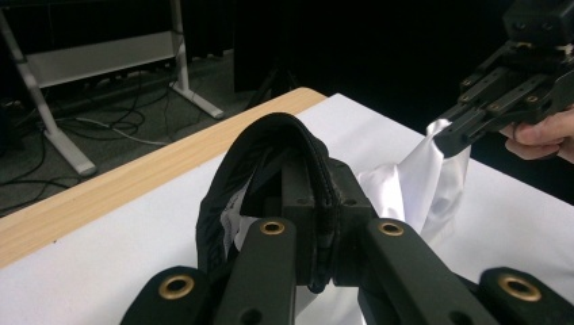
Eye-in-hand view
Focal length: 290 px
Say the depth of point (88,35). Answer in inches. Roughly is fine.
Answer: roughly 58 inches
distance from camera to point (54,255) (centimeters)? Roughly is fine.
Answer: roughly 33 centimeters
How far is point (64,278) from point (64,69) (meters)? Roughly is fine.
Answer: roughly 1.49 meters
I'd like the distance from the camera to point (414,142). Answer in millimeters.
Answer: roughly 593 millimeters
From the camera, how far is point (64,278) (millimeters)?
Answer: roughly 311 millimeters
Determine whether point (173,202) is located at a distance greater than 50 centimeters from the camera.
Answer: no
